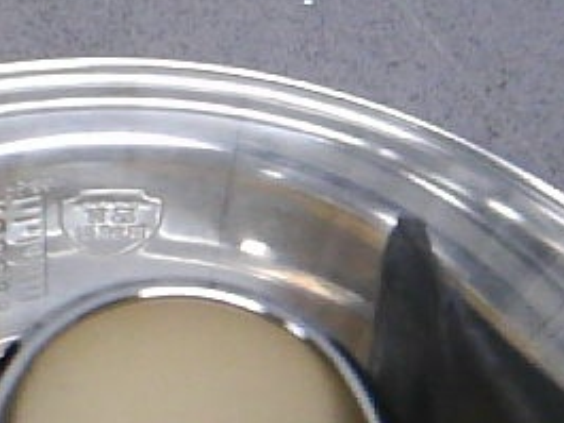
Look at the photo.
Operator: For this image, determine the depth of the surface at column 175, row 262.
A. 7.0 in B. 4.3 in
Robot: A.
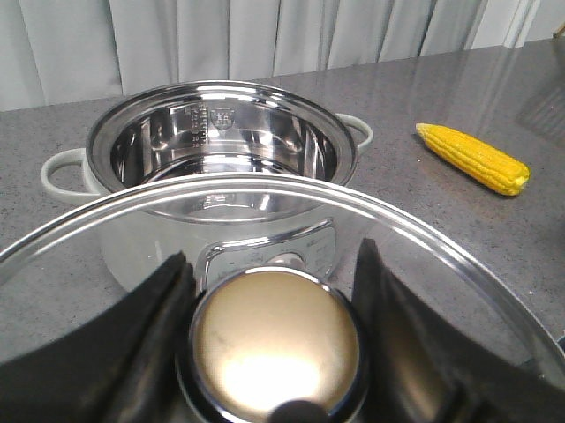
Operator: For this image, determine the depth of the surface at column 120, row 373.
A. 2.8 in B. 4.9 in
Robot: A.
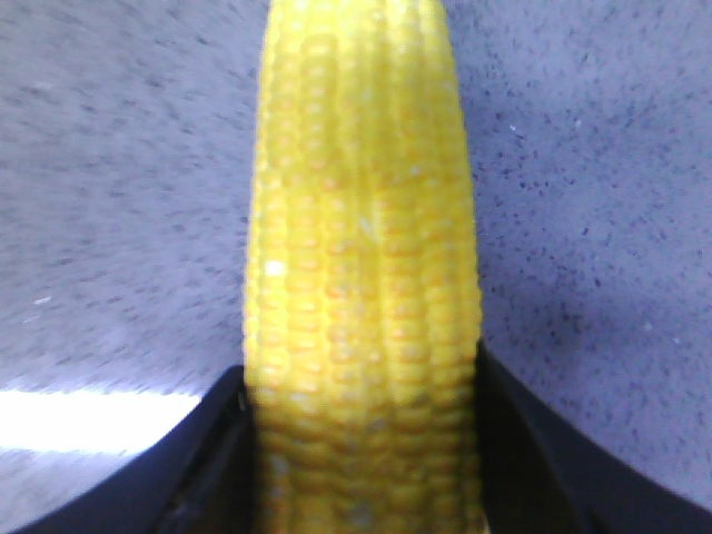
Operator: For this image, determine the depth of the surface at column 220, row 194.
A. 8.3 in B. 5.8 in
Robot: A.
